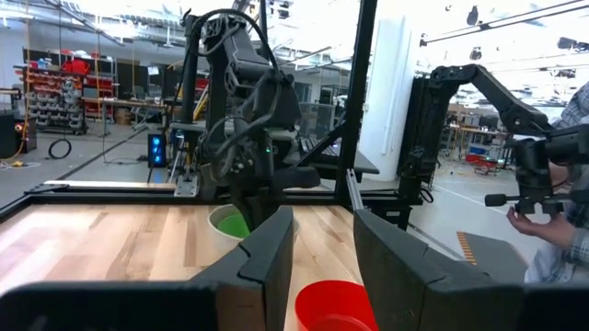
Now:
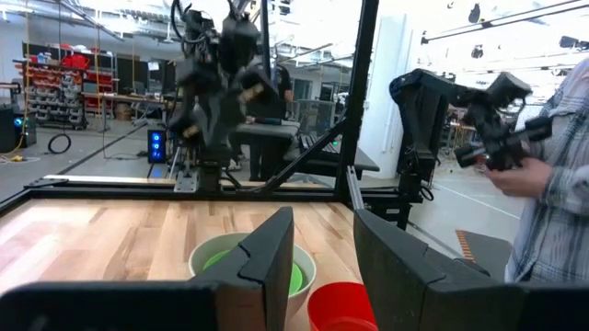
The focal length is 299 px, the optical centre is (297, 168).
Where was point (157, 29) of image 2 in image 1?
[157, 34]
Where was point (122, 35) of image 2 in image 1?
[122, 40]
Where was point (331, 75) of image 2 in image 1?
[331, 78]
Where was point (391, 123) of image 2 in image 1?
[391, 126]
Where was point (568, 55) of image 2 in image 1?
[566, 56]
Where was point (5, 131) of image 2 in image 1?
[6, 137]
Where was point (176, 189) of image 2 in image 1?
[176, 194]
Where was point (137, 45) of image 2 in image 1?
[137, 50]
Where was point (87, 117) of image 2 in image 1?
[88, 122]
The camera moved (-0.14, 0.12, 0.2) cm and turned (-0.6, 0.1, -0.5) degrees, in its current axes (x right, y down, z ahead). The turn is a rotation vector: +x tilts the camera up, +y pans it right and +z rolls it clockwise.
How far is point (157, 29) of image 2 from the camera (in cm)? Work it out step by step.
Match in image 1: (157, 34)
Lens distortion: small
Corrected for the turn = (157, 34) rotated by (0.6, -0.1, 0.5) degrees = (157, 29)
Shift in x = 157 − 157 = 0 px, too small to triangulate
Depth ≈ 419.1 cm
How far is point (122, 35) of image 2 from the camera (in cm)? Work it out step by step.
Match in image 1: (122, 40)
Lens distortion: small
Corrected for the turn = (122, 40) rotated by (0.6, -0.1, 0.5) degrees = (122, 35)
Shift in x = 122 − 122 = 0 px, too small to triangulate
Depth ≈ 410.5 cm
